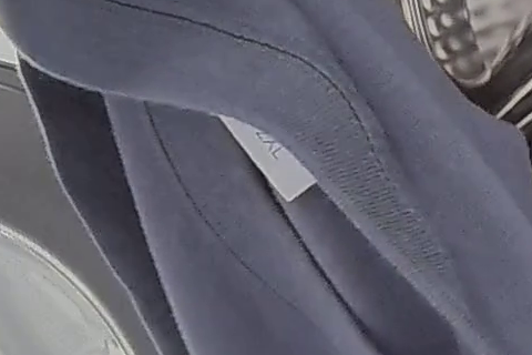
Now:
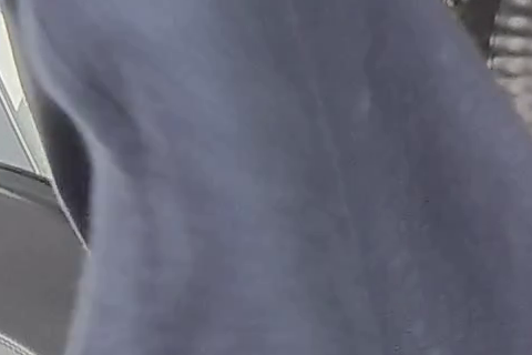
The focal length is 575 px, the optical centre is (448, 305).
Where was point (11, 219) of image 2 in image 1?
[2, 107]
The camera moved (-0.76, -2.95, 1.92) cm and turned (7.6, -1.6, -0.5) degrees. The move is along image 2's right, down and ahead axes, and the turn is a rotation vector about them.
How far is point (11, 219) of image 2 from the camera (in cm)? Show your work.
Same point in image 1: (2, 107)
Lens distortion: too large to triangulate
Depth by eye ≈ 25.2 cm
